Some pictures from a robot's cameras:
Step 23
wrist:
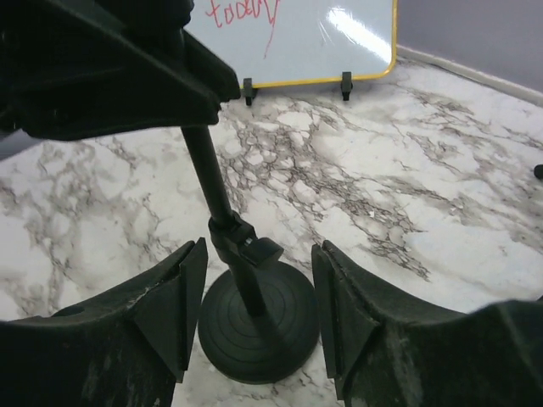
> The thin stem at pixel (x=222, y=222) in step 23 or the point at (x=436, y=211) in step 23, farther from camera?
point at (x=436, y=211) in step 23
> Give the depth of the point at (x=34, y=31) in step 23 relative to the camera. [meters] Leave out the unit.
0.116
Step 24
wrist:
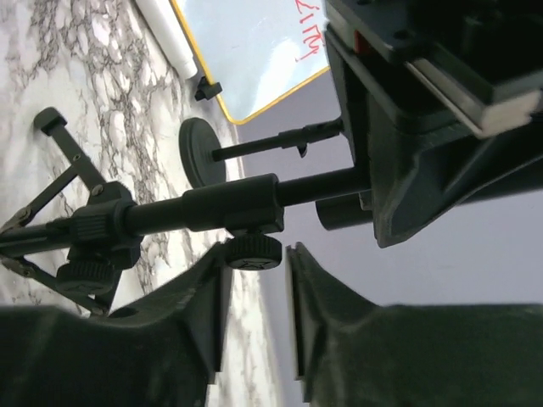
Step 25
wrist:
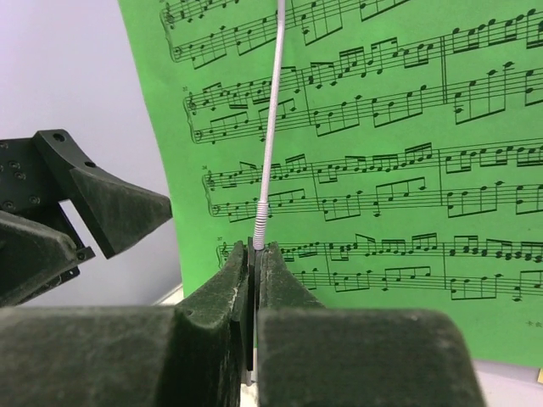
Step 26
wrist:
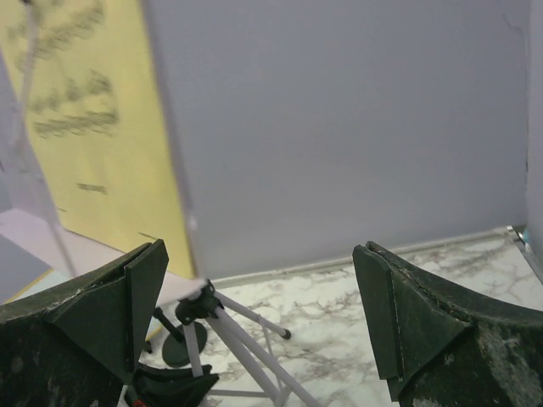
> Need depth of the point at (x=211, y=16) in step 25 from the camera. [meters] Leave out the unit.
0.139
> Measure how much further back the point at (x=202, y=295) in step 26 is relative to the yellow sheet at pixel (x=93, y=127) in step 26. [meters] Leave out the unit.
0.207
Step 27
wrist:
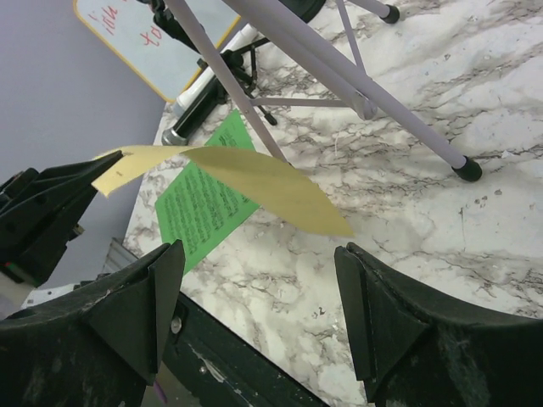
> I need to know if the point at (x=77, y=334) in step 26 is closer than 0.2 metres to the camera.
Yes.
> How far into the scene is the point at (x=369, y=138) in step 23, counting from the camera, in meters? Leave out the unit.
0.448
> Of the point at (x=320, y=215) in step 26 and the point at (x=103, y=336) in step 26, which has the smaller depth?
point at (x=103, y=336) in step 26
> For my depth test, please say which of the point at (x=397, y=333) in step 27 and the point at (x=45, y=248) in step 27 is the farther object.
point at (x=45, y=248) in step 27
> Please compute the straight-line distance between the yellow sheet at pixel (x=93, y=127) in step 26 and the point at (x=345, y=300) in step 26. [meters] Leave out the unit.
0.618
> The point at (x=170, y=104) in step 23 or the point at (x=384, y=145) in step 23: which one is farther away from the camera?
point at (x=384, y=145) in step 23
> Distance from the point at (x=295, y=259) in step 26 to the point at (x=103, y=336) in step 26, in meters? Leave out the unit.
0.752
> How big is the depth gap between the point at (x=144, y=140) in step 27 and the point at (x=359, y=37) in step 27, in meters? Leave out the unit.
0.387
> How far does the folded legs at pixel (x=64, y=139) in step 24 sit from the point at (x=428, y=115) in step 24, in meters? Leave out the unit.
0.199
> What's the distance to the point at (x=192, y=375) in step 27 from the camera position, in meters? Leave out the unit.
0.536
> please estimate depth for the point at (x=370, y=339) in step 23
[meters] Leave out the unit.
0.070
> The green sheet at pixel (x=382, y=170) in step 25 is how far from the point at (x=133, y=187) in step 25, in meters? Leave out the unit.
0.154
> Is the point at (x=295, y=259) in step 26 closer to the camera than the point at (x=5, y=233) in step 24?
No.
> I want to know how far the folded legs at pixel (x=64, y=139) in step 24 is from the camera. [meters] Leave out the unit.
0.191
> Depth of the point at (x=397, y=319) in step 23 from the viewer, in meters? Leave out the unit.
0.062
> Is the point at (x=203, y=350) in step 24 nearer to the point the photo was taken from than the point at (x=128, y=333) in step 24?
No.
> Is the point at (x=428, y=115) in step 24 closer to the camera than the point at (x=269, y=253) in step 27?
Yes.
